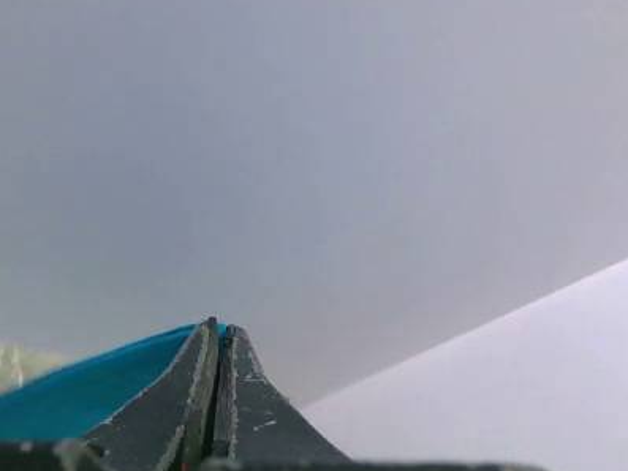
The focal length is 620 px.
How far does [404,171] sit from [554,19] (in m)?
0.19

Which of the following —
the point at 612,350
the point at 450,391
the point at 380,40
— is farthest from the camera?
the point at 450,391

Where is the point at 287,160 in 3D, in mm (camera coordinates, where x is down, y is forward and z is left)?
(-68, 566, 25)

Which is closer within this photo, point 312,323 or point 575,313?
point 312,323

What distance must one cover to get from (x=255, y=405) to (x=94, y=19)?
0.37 metres

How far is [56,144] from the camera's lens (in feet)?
1.54

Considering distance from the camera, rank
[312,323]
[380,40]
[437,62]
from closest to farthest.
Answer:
[380,40], [437,62], [312,323]

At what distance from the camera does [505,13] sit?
0.50m

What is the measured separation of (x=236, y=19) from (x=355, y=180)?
0.23 m

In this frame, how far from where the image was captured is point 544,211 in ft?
2.53

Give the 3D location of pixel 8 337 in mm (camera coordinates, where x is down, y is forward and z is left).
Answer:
(117, 674, 351)

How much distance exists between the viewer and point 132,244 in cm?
60.0

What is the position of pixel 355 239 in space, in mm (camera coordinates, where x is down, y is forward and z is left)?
(5, 712, -45)

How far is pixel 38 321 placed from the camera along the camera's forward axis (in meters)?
0.67

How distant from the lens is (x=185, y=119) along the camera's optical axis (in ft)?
1.60

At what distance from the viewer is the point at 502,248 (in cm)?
82.9

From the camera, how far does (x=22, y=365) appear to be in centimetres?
68.9

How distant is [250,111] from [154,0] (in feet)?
0.42

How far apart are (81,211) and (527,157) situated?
451mm

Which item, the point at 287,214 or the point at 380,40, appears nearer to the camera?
the point at 380,40

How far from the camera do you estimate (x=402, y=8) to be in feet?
1.52

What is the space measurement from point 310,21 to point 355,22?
3.5 cm

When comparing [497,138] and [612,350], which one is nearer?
[497,138]
